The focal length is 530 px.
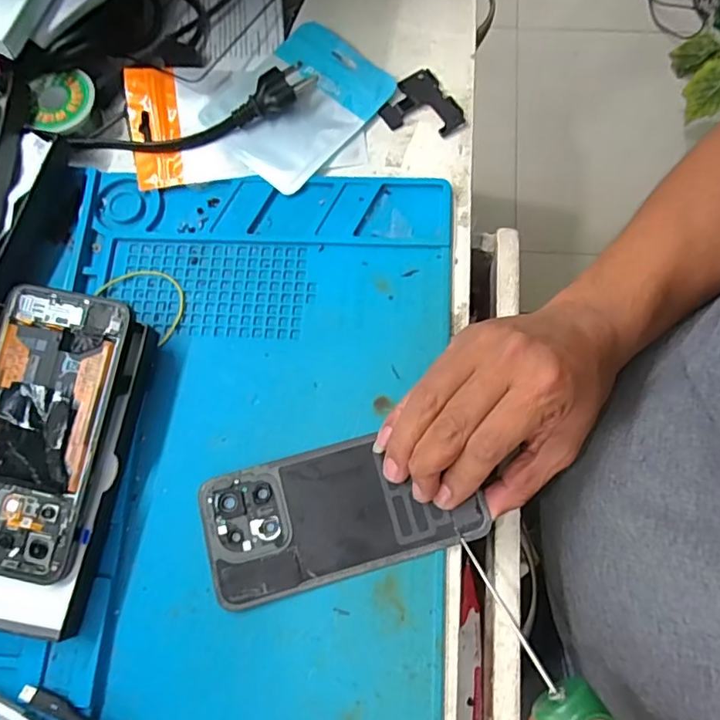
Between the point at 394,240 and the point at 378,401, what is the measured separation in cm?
10.9

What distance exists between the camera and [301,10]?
0.424 meters

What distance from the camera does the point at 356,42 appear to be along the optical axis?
1.362ft

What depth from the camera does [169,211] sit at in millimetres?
377

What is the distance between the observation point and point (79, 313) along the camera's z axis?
320 millimetres

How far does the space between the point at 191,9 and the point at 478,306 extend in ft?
1.054

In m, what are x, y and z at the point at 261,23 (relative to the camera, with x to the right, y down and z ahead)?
(-0.073, -0.253, 0.414)

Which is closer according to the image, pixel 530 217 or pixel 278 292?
pixel 278 292

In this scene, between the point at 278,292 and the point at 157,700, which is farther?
the point at 278,292

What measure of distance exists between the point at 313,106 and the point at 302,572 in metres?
0.316

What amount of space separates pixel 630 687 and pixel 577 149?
4.281ft

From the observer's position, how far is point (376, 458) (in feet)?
1.031

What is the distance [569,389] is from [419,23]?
0.316 metres

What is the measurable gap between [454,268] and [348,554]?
19.2cm

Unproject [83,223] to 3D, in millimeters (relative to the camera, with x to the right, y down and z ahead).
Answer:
(-189, -94, 379)

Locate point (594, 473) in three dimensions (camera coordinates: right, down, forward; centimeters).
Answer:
(14.2, 6.8, 31.3)

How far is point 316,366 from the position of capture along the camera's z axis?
338mm

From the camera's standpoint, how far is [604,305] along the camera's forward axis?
318 millimetres

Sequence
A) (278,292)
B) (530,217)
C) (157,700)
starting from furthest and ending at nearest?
(530,217), (278,292), (157,700)

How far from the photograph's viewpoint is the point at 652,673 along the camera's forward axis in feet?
0.861

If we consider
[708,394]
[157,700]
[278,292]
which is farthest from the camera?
[278,292]

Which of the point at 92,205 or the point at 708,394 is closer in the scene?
the point at 708,394

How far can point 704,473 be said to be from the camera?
25.4 cm
